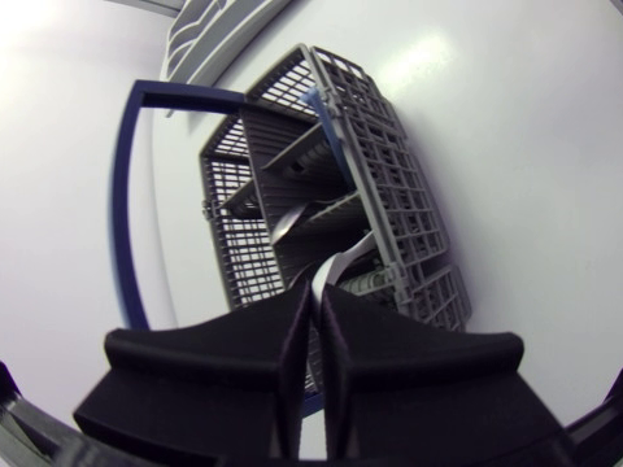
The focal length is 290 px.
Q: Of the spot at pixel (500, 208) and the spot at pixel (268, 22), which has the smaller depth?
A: The spot at pixel (500, 208)
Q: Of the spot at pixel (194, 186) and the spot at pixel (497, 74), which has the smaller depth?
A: The spot at pixel (497, 74)
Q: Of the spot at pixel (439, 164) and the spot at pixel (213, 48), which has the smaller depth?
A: The spot at pixel (439, 164)
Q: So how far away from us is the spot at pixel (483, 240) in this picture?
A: 203mm
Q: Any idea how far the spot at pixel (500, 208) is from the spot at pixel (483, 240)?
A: 29mm
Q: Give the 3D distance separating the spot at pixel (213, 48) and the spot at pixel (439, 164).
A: 461mm
